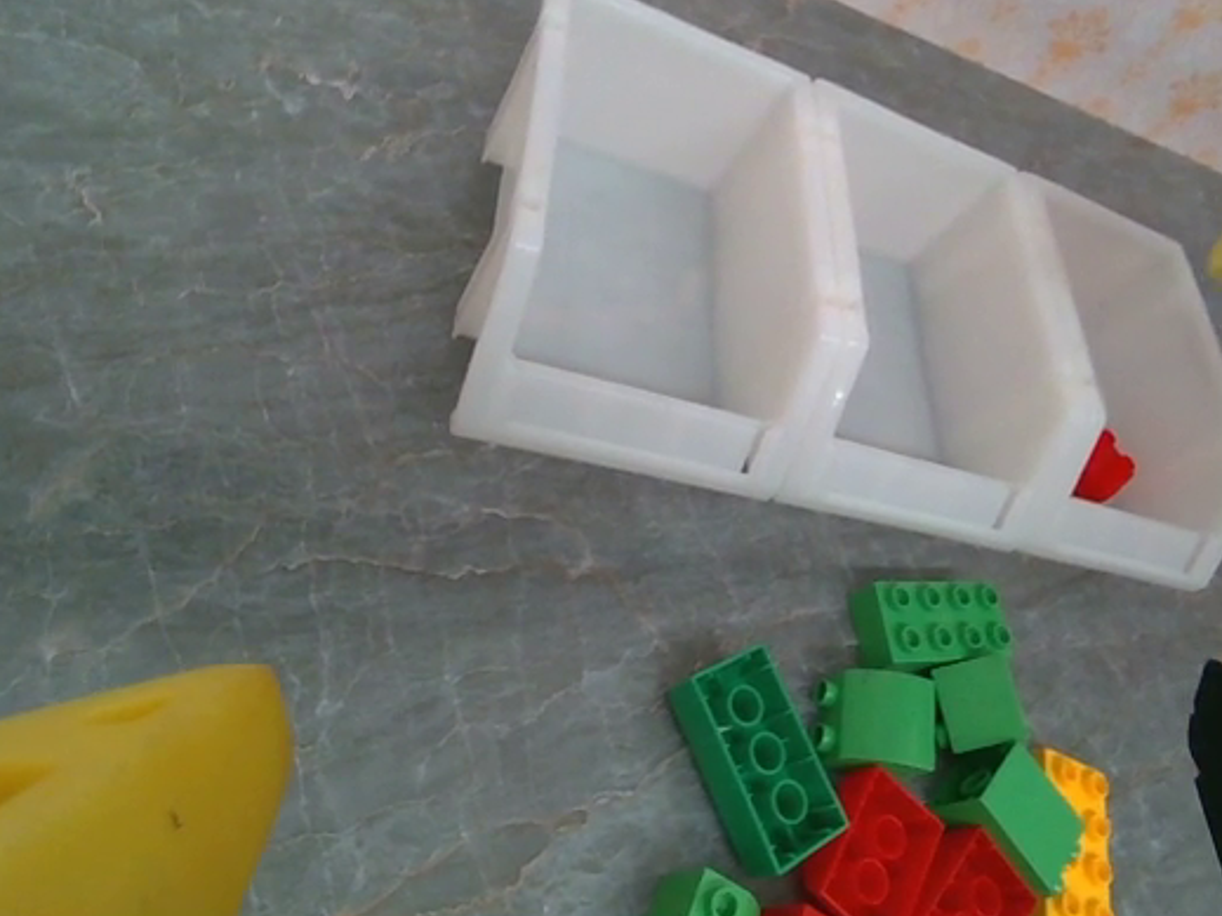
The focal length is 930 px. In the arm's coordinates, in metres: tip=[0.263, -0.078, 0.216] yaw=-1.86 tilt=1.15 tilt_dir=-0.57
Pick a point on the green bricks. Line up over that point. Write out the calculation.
Green bricks: pixel (931, 622)
Spot straight below the gripper: (333, 894)
Gap right in the image: about 0.199 m
Gap up in the image: about 0.101 m
Image right, in the arm's axes = (cos(yaw), sin(yaw)) = (cos(-1.86), sin(-1.86)) = (-0.285, -0.958)
Image up, in the arm's axes = (-sin(yaw), cos(yaw)) = (0.958, -0.285)
Move = gap right * image right + gap up * image up = 0.199 * (-0.285, -0.958) + 0.101 * (0.958, -0.285) = (0.040, -0.219) m
New position = tip + move = (0.263, -0.078) + (0.040, -0.219) = (0.303, -0.297) m
Length of the move = sqrt(0.040^2 + (-0.219)^2) = 0.223 m
Lined up already (within 0.02 m)? 0.223 >= 0.02, so no
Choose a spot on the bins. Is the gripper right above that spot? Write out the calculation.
Bins: pixel (815, 269)
Spot straight below the gripper: (333, 894)
Gap right in the image: about 0.110 m
Gap up in the image: about 0.200 m
Image right, in the arm's axes = (cos(yaw), sin(yaw)) = (cos(-1.86), sin(-1.86)) = (-0.285, -0.958)
Image up, in the arm's axes = (-sin(yaw), cos(yaw)) = (0.958, -0.285)
Move = gap right * image right + gap up * image up = 0.110 * (-0.285, -0.958) + 0.200 * (0.958, -0.285) = (0.160, -0.162) m
New position = tip + move = (0.263, -0.078) + (0.160, -0.162) = (0.423, -0.240) m
Length of the move = sqrt(0.160^2 + (-0.162)^2) = 0.228 m
Lined up (within 0.02 m)? 0.228 >= 0.02, so no
